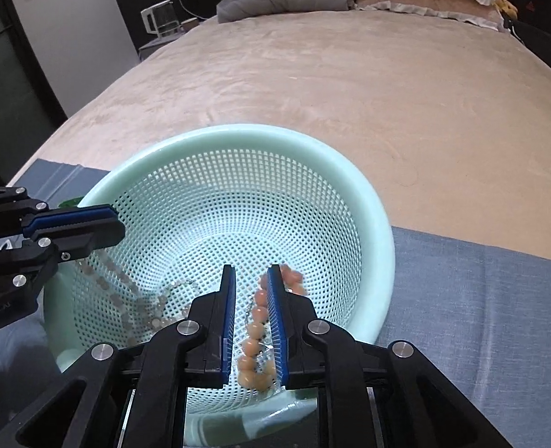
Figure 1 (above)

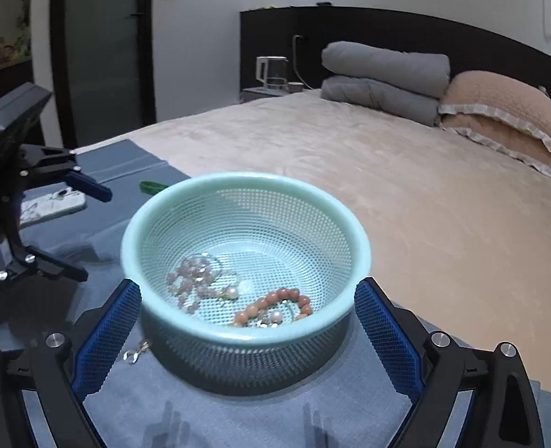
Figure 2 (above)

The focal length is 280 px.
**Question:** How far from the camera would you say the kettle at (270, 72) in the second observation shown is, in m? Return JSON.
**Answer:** {"value_m": 1.606}

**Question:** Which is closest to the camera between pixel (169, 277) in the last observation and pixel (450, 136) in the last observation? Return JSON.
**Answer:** {"value": "pixel (169, 277) in the last observation"}

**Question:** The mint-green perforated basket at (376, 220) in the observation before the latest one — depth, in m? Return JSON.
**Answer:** {"value_m": 0.134}

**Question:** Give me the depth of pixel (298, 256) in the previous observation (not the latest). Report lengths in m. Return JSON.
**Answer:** {"value_m": 0.208}

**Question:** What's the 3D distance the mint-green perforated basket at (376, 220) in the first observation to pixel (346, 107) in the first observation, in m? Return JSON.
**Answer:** {"value_m": 0.257}

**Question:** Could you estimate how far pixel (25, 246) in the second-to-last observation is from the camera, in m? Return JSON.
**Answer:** {"value_m": 0.093}

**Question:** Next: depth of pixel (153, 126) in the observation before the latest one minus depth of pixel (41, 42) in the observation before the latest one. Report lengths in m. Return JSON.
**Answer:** {"value_m": -0.542}

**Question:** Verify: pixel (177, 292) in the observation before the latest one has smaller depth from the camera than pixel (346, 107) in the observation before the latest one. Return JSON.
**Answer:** {"value": true}

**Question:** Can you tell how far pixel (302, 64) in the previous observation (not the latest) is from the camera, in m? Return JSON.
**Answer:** {"value_m": 0.458}

